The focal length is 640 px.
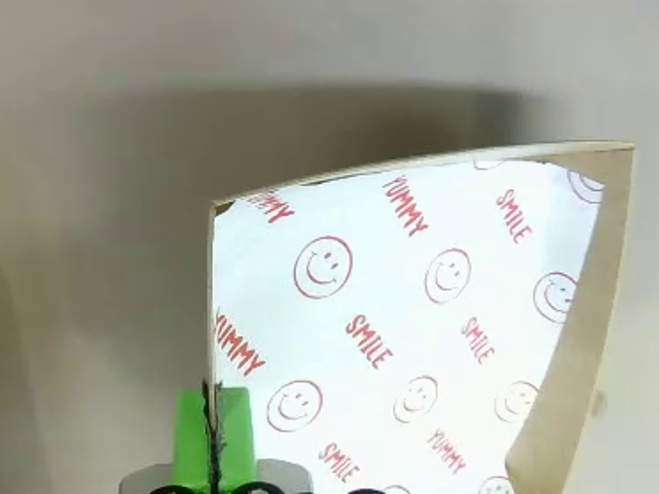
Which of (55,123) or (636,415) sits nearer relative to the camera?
(55,123)

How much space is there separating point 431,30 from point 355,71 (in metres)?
0.028

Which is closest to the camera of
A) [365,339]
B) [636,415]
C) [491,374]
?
[365,339]

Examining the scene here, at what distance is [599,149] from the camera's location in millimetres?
174

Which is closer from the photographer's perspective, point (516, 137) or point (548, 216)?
point (548, 216)

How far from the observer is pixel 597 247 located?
0.625 feet

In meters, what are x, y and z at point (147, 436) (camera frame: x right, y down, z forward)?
(-0.064, 0.069, 0.219)

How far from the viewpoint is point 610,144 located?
6.86 inches

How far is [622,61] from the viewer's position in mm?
208

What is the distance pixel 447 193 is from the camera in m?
0.167

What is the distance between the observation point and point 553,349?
204 millimetres

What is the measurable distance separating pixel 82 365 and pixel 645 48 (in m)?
0.230

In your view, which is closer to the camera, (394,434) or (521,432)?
(394,434)

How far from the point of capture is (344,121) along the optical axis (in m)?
0.193

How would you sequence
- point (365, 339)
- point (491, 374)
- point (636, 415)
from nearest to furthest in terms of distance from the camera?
point (365, 339), point (491, 374), point (636, 415)

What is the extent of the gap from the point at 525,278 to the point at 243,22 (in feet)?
0.369

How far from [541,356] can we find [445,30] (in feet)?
0.357

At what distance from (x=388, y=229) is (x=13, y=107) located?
113mm

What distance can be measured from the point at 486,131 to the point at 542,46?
35mm

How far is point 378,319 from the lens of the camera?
0.559ft

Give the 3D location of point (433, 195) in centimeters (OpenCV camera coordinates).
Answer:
(2.7, -1.3, 16.5)

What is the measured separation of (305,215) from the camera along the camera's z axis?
0.148 m

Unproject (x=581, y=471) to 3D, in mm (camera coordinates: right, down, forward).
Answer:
(124, 108, 281)
